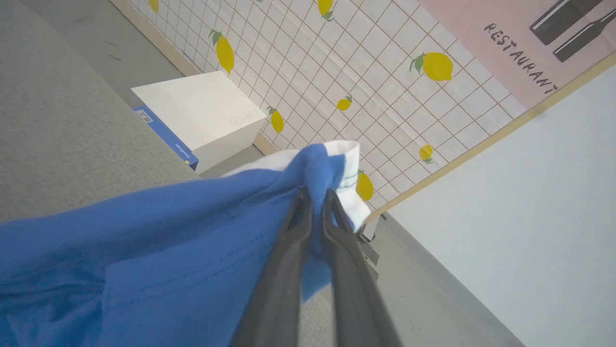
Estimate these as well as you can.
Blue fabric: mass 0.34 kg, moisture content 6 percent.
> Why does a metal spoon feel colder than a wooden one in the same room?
Metal conducts heat away from your hand faster than wood does.
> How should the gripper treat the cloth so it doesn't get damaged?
Hold it firmly but gently, and lift it slowly so it doesn't snag or stretch.
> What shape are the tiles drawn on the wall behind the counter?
Square
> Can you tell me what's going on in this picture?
A gripper is holding a bunched-up piece of blue and white fabric above a grey surface, with a white box and a lemon-patterned tiled wall behind it.
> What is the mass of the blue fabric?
The blue fabric has a mass of 0.34 kg.
> How much distance separates the camera from the spot at pixel [538, 189]?
25.1 inches.
